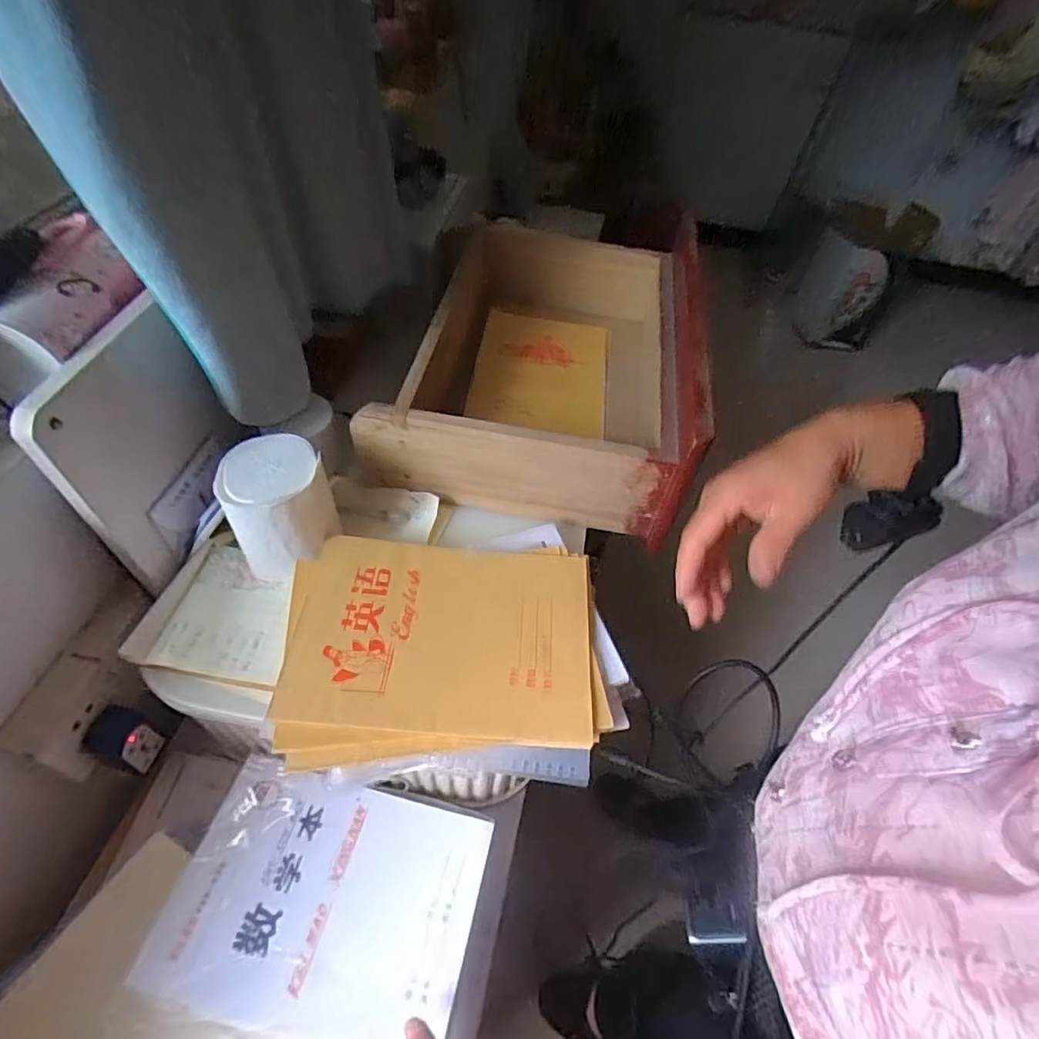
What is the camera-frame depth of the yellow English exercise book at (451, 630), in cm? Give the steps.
Edges: (285, 648), (591, 646)
True size parallel to the image plane ≈ 27.6 cm
Apparent size = √((591 - 285)² + (648 - 646)²) = 306 px
Focal length ≈ 560 px
Distance = focal length × true size / apparent size = 560 × 27.6 / 306 = 50.5 cm
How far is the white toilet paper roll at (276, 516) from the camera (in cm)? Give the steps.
Edges: (228, 451), (290, 579)
True size parallel to the image plane ≈ 13.7 cm
Apparent size = √((290 - 228)² + (579 - 451)²) = 142 px
Distance = focal length × true size / apparent size = 560 × 13.7 / 142 = 54.0 cm
